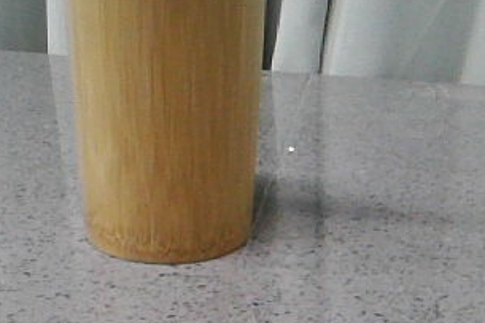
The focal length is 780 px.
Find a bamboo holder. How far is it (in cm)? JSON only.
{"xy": [164, 3], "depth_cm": 28.6}
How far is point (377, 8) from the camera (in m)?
0.635
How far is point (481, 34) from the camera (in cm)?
65.9
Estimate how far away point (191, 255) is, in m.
0.339
